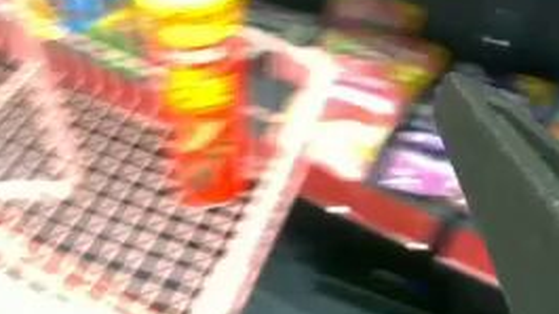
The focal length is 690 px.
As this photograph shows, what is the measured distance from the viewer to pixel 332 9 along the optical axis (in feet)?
3.239

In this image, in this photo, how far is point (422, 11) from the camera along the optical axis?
94.9cm

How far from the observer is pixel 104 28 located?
2.844ft

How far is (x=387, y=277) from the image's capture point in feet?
3.720

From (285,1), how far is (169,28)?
1.863 ft

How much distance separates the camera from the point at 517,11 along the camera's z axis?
90.5 cm

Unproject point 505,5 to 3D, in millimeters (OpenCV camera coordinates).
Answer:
(268, -187, 908)

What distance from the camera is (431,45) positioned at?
950 mm

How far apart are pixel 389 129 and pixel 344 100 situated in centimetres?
5.9

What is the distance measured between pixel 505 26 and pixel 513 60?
4.8 centimetres

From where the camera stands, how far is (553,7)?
0.887 metres

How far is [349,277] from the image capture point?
1.124 metres

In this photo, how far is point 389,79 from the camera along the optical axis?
2.763 feet

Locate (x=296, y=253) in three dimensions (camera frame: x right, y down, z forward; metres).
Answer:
(0.022, 0.158, 1.156)

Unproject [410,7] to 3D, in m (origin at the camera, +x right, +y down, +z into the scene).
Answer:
(0.166, -0.198, 0.953)

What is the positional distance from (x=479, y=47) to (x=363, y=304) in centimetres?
42.7
